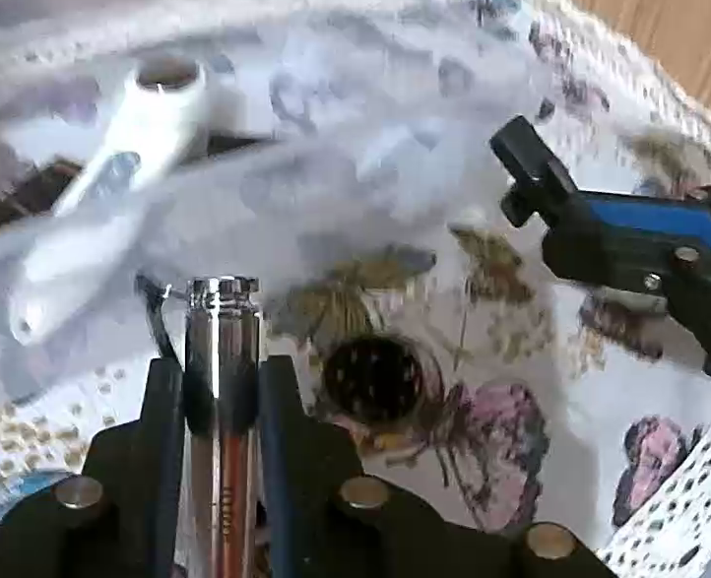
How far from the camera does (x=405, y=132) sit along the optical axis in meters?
0.20

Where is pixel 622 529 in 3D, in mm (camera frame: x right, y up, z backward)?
(96, -84, -185)

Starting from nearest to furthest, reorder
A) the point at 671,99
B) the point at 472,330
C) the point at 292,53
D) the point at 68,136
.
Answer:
the point at 472,330
the point at 68,136
the point at 292,53
the point at 671,99

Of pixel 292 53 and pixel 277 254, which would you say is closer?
pixel 277 254

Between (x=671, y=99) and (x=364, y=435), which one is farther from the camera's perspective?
(x=671, y=99)

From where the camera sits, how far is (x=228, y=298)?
11.5cm

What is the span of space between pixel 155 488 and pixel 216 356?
3.6 centimetres

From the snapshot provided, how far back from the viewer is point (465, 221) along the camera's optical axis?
0.28 metres

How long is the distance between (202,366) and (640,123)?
384mm

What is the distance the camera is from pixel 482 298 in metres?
0.24

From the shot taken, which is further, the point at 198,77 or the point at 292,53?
the point at 292,53

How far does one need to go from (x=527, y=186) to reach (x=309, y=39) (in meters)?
0.21

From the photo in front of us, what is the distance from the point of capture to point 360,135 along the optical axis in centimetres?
18.1

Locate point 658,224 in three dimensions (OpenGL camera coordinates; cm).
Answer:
(9.9, 1.8, -17.8)

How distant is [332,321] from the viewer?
0.721ft

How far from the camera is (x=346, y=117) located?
12.28 inches

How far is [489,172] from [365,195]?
0.08 m

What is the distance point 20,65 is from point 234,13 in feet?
0.47

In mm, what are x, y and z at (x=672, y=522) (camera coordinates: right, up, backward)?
(119, -86, -188)

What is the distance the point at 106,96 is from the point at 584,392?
26.6cm

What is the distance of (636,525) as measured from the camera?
0.19 m

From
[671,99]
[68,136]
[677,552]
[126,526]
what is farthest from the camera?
[671,99]

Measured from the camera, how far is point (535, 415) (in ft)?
0.70
